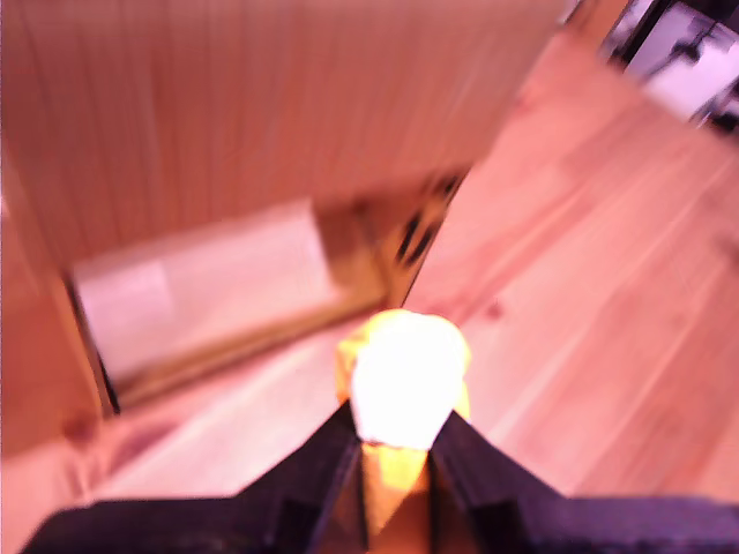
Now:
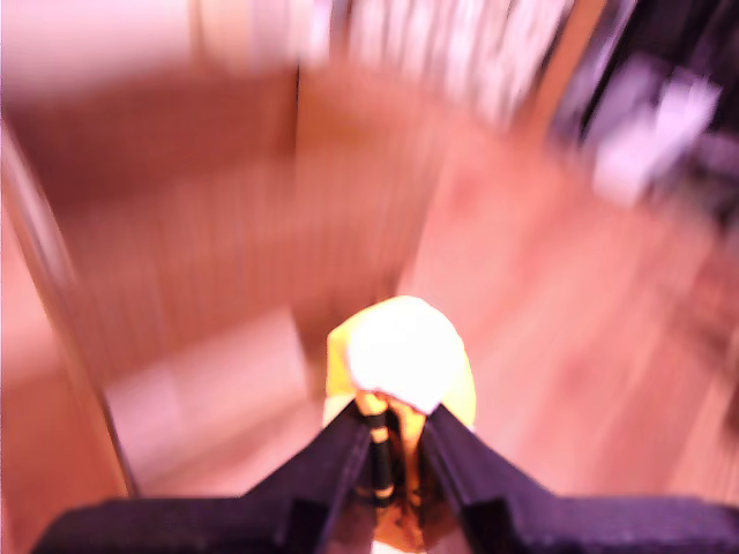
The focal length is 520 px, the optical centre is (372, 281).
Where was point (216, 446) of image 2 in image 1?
[214, 364]
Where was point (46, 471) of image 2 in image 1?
[5, 377]
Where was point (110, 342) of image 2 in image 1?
[78, 195]
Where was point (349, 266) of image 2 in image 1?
[408, 143]
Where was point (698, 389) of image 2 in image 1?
out of view
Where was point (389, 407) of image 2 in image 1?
moved
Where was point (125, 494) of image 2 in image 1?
[100, 412]
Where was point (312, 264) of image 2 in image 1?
[364, 130]
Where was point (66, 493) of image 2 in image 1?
[27, 405]
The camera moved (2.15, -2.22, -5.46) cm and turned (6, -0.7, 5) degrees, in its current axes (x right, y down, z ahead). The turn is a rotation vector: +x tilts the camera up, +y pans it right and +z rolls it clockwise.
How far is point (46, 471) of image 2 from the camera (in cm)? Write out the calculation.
Match in image 1: (5, 377)
Lens distortion: small
Corrected for the turn = (5, 377) rotated by (-6, 0.7, -5) degrees = (16, 466)
Parallax in x = 16 − 46 = -30 px
Pixels from centre = 16 − 372 = -356 px
Depth = (focal length × move right − pixels from centre × move ahead) / parallax = (520 × 2.15 − (-356) × (-5.46)) / (-30) = (1118 − 1943.76) / (-30) = -825.76 / (-30) = 27.5 cm
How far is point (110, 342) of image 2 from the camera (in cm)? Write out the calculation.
Match in image 1: (78, 195)
Lens distortion: small
Corrected for the turn = (78, 195) rotated by (-6, 0.7, -5) degrees = (85, 276)
Parallax in y = 276 − 342 = -66 px
Pixels from centre = 276 − 281 = -5 px
Depth = (focal length × move down − pixels from centre × move ahead) / parallax = (520 × (-2.22) − (-5) × (-5.46)) / (-66) = (-1154.4 − 27.3) / (-66) = -1181.7 / (-66) = 17.9 cm
